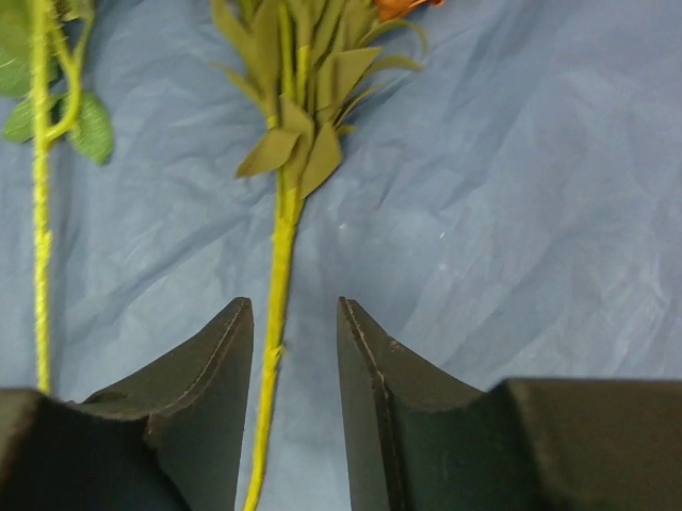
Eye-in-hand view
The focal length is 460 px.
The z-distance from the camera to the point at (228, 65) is 0.18 m.
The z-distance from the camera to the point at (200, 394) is 0.07 m.
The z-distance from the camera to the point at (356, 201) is 0.18 m.
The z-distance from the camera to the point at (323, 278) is 0.18 m.
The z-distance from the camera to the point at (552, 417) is 0.03 m.
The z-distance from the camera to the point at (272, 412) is 0.19 m.
